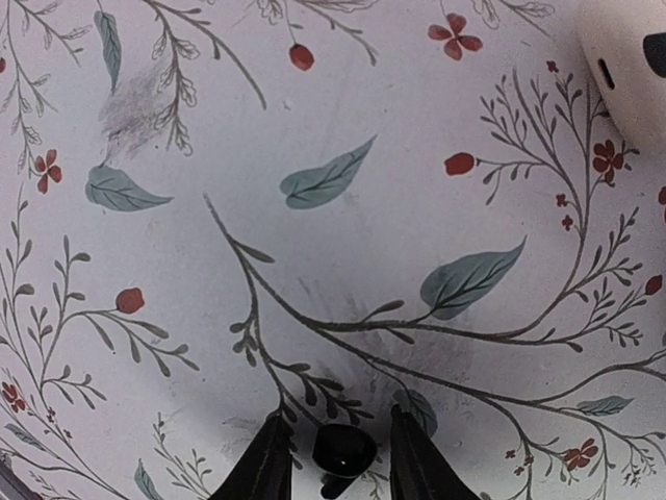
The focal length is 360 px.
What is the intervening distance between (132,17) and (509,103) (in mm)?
116

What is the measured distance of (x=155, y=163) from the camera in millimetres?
88

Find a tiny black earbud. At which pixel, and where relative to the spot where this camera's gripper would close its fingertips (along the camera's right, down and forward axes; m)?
(343, 453), offset (0.001, 0.007, -0.003)

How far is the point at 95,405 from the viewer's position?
9.9 centimetres

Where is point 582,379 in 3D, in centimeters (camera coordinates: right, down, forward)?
(8.0, 4.2, 9.0)

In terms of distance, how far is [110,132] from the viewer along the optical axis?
87mm

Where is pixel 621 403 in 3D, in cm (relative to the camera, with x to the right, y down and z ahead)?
(10.4, 5.6, 9.1)

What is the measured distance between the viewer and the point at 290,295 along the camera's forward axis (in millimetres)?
90

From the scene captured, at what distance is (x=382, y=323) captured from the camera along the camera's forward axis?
90 millimetres

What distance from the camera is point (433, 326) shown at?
9.0cm

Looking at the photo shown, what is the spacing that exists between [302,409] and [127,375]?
0.058m

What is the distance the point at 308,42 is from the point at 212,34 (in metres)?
0.028

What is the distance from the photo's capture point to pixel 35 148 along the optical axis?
89 mm

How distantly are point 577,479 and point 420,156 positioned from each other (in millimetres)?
134

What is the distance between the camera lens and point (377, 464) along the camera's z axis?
96mm
